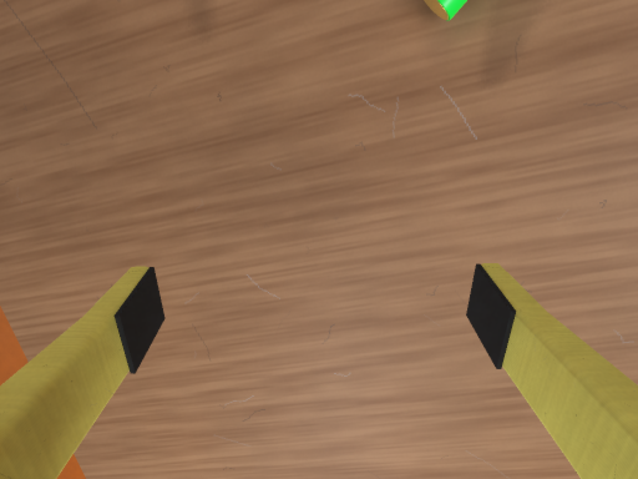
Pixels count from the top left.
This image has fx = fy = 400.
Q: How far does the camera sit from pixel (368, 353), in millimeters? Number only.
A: 190
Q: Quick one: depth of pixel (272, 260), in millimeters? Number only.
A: 183
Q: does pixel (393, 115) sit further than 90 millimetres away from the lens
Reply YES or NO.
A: YES
